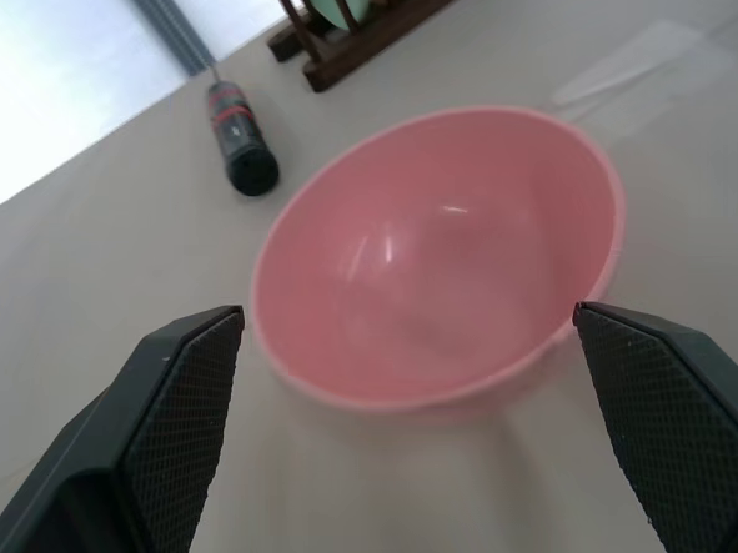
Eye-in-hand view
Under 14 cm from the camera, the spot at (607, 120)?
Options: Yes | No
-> No
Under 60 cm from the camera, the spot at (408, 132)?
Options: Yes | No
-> Yes
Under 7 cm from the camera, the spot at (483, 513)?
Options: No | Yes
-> No
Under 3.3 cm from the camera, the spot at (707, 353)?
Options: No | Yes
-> No
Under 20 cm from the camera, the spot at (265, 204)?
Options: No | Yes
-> No
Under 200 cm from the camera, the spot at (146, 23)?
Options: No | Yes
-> Yes
